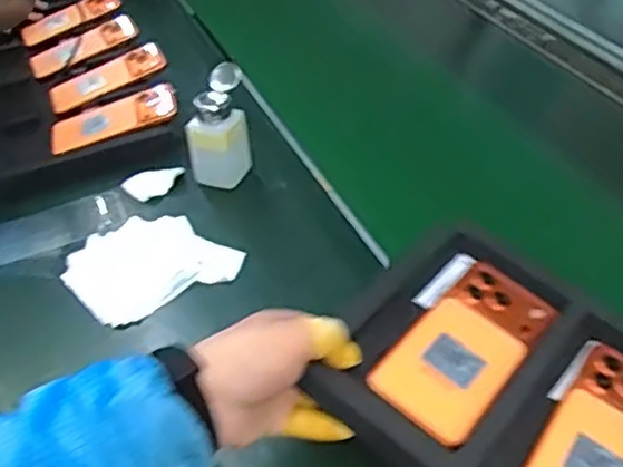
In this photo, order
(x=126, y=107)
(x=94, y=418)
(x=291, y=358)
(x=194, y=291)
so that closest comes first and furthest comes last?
(x=94, y=418)
(x=291, y=358)
(x=194, y=291)
(x=126, y=107)

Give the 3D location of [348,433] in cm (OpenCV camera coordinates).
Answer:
(2.5, 14.0, 50.8)

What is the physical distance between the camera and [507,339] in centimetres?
56.0

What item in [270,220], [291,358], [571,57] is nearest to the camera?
[291,358]

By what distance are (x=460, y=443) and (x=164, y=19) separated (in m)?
0.840

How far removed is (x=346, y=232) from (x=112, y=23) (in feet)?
1.824

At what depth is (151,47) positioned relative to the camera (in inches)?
38.87

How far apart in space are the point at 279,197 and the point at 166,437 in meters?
0.427

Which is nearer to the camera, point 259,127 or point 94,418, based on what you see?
point 94,418

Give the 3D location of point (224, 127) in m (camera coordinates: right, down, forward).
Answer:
(-0.097, -0.117, 0.798)

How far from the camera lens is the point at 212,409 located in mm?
459

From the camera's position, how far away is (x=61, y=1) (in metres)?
1.187

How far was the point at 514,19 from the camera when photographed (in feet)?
3.806

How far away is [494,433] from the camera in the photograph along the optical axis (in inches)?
19.16

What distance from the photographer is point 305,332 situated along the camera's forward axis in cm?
47.2

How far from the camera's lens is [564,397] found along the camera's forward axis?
53.9 cm

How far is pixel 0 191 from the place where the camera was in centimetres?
81.1

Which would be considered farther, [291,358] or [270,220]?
[270,220]

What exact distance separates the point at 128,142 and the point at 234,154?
0.144m

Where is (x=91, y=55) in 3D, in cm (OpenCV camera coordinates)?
(-31.5, -25.5, 102.1)

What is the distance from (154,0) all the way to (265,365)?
829 millimetres

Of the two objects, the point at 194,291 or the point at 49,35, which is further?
the point at 49,35

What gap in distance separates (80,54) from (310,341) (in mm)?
714
